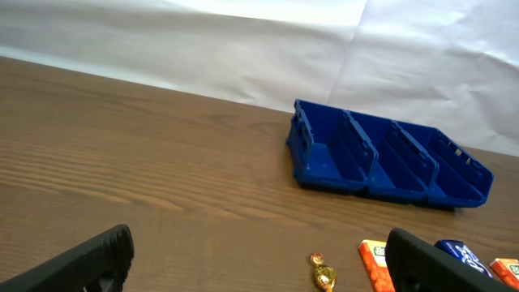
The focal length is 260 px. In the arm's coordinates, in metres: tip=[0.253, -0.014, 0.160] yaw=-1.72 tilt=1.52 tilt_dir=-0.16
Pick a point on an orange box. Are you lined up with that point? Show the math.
Orange box: pixel (371, 248)
Going straight down, the gripper lands: below the picture
Offset right in the picture ≈ 0.164 m
Offset up in the picture ≈ 0.147 m
Picture right, in the arm's axes = (cos(yaw), sin(yaw)) = (cos(-1.72), sin(-1.72)) = (-0.149, -0.989)
Picture up, in the arm's axes = (-sin(yaw), cos(yaw)) = (0.989, -0.149)
Move = offset right * picture right + offset up * picture up = 0.164 * (-0.149, -0.989) + 0.147 * (0.989, -0.149) = (0.121, -0.184) m
Goal = tip + move = (0.253, -0.014) + (0.121, -0.184) = (0.374, -0.198) m
Length of the move = sqrt(0.121^2 + (-0.184)^2) = 0.220 m
Lined up (within 0.02 m)? 0.220 >= 0.02, so no
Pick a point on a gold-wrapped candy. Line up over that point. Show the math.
Gold-wrapped candy: pixel (325, 276)
Going straight down, the gripper lands: below the picture
Offset right in the picture ≈ 0.103 m
Offset up in the picture ≈ 0.104 m
Picture right, in the arm's axes = (cos(yaw), sin(yaw)) = (cos(-1.72), sin(-1.72)) = (-0.149, -0.989)
Picture up, in the arm's axes = (-sin(yaw), cos(yaw)) = (0.989, -0.149)
Move = offset right * picture right + offset up * picture up = 0.103 * (-0.149, -0.989) + 0.104 * (0.989, -0.149) = (0.088, -0.117) m
Goal = tip + move = (0.253, -0.014) + (0.088, -0.117) = (0.341, -0.131) m
Length of the move = sqrt(0.088^2 + (-0.117)^2) = 0.146 m
Lined up before the move (within 0.02 m)? 0.146 >= 0.02, so no
